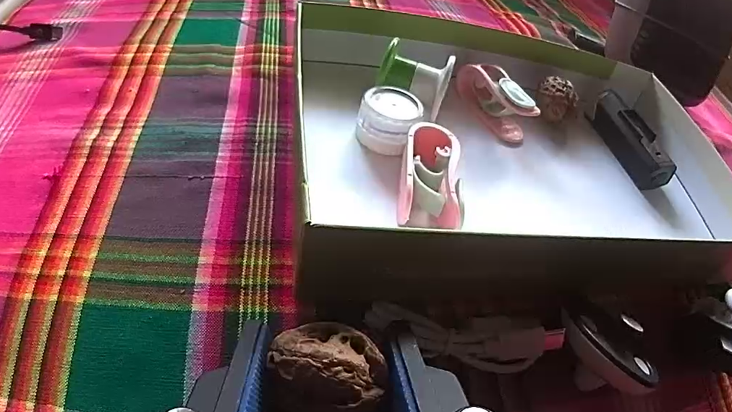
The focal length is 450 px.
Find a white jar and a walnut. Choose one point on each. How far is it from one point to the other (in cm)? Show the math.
White jar: pixel (388, 111), depth ≈ 17.6 cm
Walnut: pixel (327, 369), depth ≈ 10.2 cm
Gap in the image plane ≈ 8.3 cm
Depth gap = 17.6 - 10.2 = 7.4 cm
Distance = √(gap in the image plane² + depth gap²) = √(8.3² + 7.4²) = 11.1 cm
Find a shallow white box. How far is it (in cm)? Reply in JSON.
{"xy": [556, 219], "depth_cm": 17.6}
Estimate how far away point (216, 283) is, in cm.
14.0
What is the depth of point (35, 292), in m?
0.126
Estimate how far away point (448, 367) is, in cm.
12.9
